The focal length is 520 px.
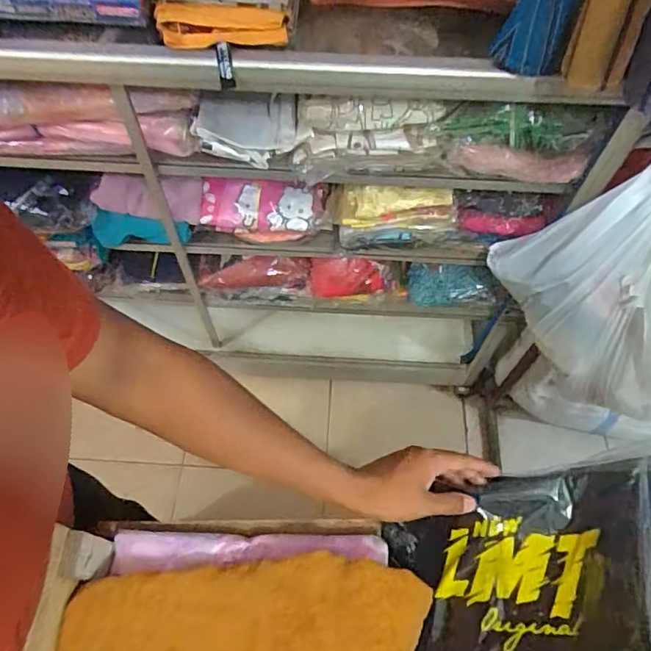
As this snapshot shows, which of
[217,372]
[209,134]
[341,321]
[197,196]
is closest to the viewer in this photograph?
[217,372]

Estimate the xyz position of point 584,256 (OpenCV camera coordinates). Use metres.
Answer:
(0.409, -0.108, 0.823)

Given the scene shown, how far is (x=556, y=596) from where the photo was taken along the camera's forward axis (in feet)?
1.684

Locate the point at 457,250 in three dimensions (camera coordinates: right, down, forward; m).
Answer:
(0.259, -0.148, 1.025)

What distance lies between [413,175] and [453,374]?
73.5 cm

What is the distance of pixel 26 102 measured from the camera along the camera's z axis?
765 millimetres

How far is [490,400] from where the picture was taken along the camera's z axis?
150.0cm

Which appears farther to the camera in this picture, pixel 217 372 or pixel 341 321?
pixel 341 321

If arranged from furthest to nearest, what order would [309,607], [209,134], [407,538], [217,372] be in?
1. [209,134]
2. [407,538]
3. [309,607]
4. [217,372]

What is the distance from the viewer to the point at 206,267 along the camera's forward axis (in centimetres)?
112.9

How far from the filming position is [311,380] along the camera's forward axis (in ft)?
4.756

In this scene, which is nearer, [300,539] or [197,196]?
[300,539]

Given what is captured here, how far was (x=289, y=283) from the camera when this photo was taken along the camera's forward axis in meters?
1.164

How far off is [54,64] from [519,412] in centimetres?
134.3

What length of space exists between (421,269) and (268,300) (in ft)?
1.185

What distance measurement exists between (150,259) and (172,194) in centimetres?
19.7

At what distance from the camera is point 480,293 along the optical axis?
1.153 metres

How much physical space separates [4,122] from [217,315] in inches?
26.65

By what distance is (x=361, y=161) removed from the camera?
0.805 m

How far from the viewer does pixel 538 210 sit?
3.255 feet

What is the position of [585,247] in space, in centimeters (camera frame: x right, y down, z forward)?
(40.9, -12.3, 81.8)

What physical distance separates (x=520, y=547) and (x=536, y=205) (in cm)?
66.3
